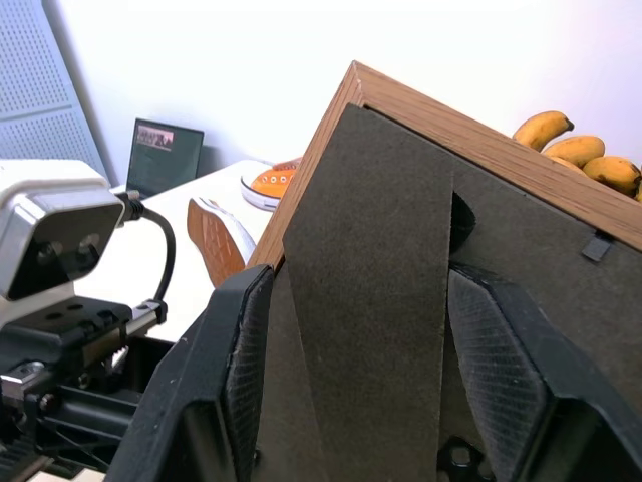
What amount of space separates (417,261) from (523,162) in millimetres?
42

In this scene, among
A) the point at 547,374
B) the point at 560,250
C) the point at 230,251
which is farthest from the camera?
the point at 230,251

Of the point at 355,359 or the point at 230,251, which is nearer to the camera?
the point at 355,359

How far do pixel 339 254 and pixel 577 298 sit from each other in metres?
0.062

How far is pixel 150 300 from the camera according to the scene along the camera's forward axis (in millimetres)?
194

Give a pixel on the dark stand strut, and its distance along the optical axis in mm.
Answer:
(371, 252), 107 mm

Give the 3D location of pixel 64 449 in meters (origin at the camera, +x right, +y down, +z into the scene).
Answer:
(-0.082, 0.068, 0.127)

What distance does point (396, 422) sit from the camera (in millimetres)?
110

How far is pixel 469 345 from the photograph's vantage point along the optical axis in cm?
8.5

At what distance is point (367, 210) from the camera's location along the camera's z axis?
10.7cm

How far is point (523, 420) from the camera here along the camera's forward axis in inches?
2.51

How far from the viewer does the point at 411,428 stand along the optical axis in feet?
0.360

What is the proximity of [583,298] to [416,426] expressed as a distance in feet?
0.182

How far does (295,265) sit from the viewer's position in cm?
11.1

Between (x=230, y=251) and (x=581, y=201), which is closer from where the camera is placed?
(x=581, y=201)

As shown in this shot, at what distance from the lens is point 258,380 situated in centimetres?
8.1

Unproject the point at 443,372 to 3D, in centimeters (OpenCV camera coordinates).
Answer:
(3.5, 3.6, 10.8)

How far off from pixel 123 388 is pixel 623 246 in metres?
0.178
